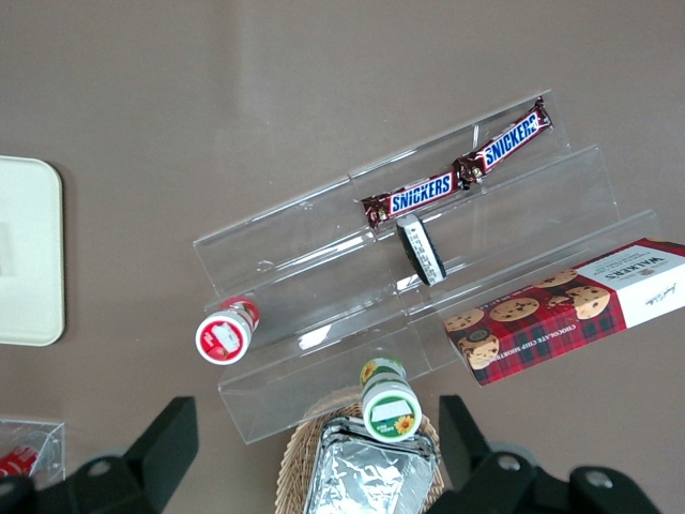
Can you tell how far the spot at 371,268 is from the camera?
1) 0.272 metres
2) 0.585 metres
2

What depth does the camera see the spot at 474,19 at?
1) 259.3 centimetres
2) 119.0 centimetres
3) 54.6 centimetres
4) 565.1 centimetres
3

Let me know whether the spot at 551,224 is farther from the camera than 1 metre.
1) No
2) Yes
1

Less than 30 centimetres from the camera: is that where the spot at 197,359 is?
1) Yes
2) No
2

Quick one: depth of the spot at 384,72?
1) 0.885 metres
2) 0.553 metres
2

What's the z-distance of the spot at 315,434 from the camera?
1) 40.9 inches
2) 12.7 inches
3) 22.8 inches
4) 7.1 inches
3

